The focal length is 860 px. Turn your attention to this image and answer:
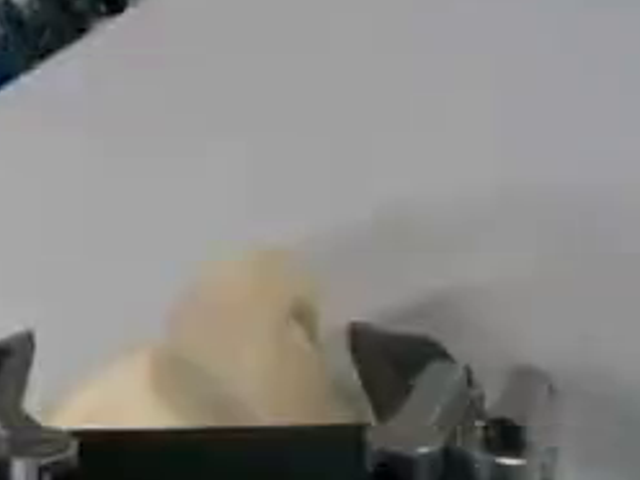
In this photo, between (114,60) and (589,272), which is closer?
(589,272)

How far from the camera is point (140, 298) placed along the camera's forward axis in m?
0.313

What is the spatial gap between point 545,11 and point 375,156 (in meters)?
0.075

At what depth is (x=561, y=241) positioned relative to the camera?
239 mm

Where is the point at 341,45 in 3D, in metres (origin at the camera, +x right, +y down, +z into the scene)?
(0.008, -0.079, 0.347)

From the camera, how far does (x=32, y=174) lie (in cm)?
41.9

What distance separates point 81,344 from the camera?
1.027 ft

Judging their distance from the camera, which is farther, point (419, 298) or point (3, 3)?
point (3, 3)

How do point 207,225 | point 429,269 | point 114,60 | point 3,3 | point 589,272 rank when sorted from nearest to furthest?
point 589,272
point 429,269
point 207,225
point 114,60
point 3,3

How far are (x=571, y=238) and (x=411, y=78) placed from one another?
9.9 cm

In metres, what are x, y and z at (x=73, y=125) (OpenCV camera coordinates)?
(-0.128, -0.059, 0.428)

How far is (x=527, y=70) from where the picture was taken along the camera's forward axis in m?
0.285

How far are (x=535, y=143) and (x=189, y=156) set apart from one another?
14.9 centimetres

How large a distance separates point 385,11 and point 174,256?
13.1 cm

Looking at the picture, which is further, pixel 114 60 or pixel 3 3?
pixel 3 3

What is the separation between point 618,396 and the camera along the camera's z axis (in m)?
0.207

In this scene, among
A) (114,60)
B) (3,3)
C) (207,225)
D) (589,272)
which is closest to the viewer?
(589,272)

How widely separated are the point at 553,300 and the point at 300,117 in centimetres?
13.6

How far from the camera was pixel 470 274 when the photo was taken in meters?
0.247

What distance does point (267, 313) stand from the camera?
26.9cm

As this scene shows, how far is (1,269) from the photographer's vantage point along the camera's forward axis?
376 millimetres

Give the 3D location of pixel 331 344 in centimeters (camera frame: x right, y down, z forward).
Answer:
(0.2, 3.0, 25.6)

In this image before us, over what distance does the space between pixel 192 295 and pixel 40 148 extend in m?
0.183
